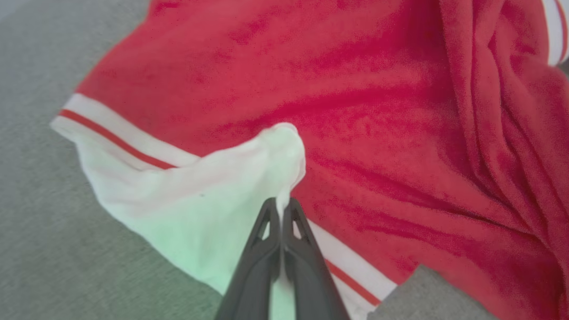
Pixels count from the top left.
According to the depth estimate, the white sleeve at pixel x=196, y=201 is 4 inches from the camera.
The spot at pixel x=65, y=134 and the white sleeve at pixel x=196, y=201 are 3 inches apart.
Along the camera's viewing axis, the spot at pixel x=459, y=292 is 5 inches out.
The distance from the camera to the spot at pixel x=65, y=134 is 5 inches.
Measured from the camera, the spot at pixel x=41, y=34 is 6 inches away.
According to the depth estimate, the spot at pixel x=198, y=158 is 5 inches from the camera.
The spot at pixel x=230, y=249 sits 4 inches from the camera.
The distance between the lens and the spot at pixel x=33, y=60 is 6 inches.
